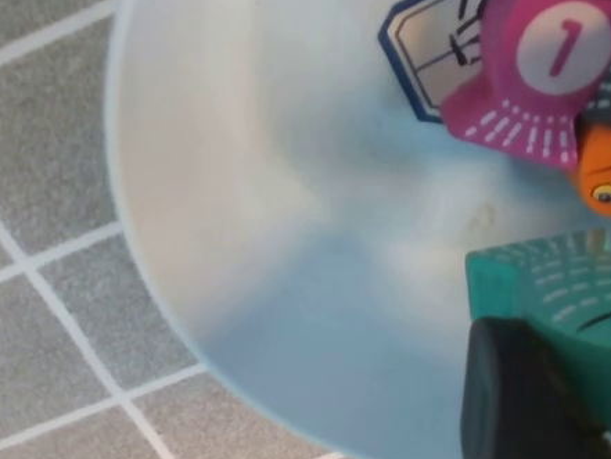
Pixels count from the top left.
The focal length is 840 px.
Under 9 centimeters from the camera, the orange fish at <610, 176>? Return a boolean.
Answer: False
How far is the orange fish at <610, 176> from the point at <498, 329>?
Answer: Approx. 4.3 centimeters.
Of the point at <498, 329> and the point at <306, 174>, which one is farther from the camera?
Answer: The point at <306, 174>.
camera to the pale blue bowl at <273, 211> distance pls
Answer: Approx. 14.7 centimeters.
